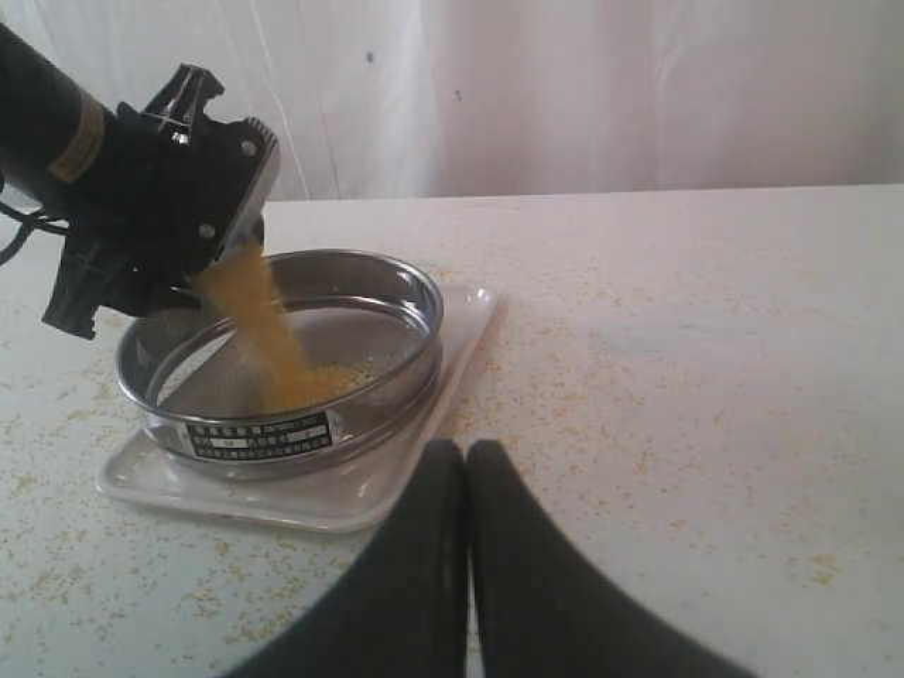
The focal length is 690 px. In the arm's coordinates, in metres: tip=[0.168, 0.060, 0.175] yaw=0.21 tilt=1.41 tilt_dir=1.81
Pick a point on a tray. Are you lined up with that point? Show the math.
Tray: pixel (353, 495)
Spot straight below the gripper: below the image
Offset right in the image ≈ -0.072 m
Offset up in the image ≈ 0.190 m
Image right, in the arm's axes = (cos(yaw), sin(yaw)) = (cos(0.21), sin(0.21)) = (0.978, 0.208)
Image up, in the arm's axes = (-sin(yaw), cos(yaw)) = (-0.208, 0.978)
Move = offset right × image right + offset up × image up = -0.072 × (0.978, 0.208) + 0.190 × (-0.208, 0.978) = (-0.110, 0.171) m
Goal = tip + move = (0.168, 0.060) + (-0.110, 0.171) = (0.058, 0.231) m
Length of the move = √((-0.110)² + 0.171²) = 0.203 m
Lined up (within 0.02 m)? 0.203 ≥ 0.02, so no
